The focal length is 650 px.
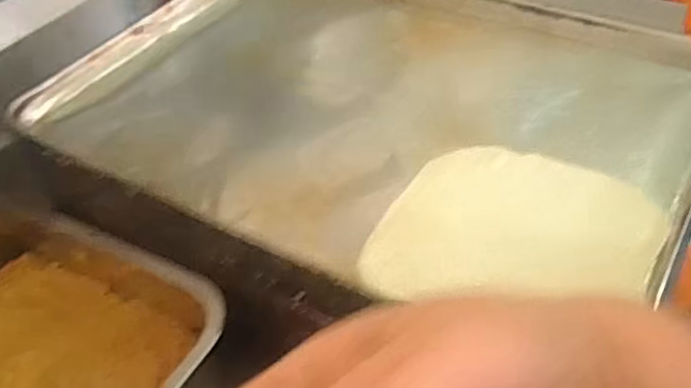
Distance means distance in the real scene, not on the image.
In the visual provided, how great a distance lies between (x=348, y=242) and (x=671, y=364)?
345 mm

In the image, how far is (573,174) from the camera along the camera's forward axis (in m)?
0.519

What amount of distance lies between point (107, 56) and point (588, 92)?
0.518m

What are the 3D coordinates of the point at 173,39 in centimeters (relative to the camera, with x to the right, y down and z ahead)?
(-19.5, -17.9, 76.2)

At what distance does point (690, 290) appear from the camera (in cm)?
120.6

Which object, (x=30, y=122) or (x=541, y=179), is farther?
(x=30, y=122)

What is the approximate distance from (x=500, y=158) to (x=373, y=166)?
0.364 feet

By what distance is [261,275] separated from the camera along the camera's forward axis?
20.74 inches

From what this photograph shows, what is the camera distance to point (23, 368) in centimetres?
59.2

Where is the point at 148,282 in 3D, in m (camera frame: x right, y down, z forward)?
(-0.165, 0.074, 0.583)

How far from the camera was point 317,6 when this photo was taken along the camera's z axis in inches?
30.77

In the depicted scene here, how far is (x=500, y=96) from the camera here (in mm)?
688

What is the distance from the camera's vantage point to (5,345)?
614mm

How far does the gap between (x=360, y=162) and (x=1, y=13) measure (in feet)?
1.203

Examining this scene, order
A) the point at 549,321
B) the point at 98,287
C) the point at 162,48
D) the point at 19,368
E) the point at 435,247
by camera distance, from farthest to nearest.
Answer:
the point at 162,48 > the point at 98,287 > the point at 19,368 > the point at 435,247 > the point at 549,321

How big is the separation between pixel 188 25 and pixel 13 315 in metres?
0.355

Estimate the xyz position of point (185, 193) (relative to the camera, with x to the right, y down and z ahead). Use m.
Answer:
(-0.130, -0.002, 0.557)

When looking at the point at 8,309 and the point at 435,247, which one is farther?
the point at 8,309

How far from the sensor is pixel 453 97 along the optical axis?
68.0 centimetres

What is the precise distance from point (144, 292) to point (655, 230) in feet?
1.420

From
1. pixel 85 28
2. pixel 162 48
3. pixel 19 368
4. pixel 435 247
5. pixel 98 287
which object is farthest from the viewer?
pixel 85 28

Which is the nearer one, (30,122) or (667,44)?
(667,44)

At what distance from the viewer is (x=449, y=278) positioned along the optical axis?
1.514 ft
